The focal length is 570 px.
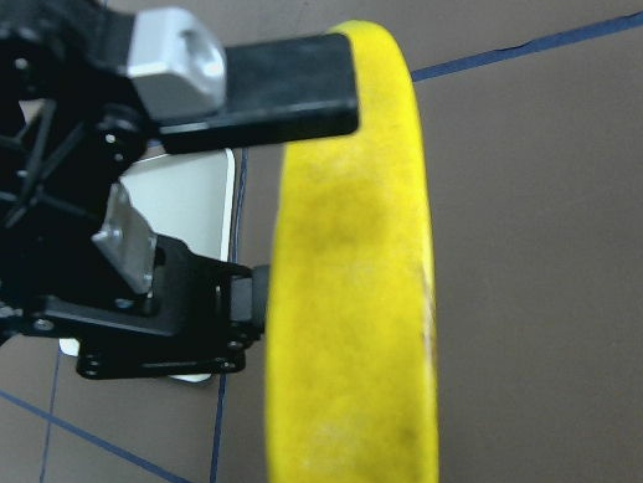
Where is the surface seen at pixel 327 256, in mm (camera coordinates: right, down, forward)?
(1, 3, 132)

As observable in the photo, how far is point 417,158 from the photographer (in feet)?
0.446

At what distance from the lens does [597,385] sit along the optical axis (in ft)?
1.182

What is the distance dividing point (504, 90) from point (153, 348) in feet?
1.093

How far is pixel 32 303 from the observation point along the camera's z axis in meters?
0.165

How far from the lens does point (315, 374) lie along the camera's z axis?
0.127 metres

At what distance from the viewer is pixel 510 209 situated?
0.413 m

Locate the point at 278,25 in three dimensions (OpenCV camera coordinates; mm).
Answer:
(-46, -234, 614)

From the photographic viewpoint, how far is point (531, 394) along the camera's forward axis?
1.268 ft

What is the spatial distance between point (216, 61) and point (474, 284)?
0.343 metres

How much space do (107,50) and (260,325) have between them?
0.133 meters

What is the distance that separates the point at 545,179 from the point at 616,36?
10.1cm

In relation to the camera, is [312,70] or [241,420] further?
[241,420]

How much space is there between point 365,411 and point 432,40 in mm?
414

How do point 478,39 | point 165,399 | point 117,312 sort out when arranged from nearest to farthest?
point 117,312 < point 478,39 < point 165,399

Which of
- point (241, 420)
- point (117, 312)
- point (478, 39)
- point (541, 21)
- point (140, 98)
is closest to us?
point (140, 98)

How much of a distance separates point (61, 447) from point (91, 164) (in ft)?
2.704

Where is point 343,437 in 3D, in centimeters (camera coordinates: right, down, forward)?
(0.5, 4.2, 12.4)

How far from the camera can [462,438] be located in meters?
0.414

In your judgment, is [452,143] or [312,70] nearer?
[312,70]

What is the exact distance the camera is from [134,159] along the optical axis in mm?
126

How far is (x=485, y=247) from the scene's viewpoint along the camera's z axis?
1.382 feet

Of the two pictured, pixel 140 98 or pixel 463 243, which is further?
pixel 463 243
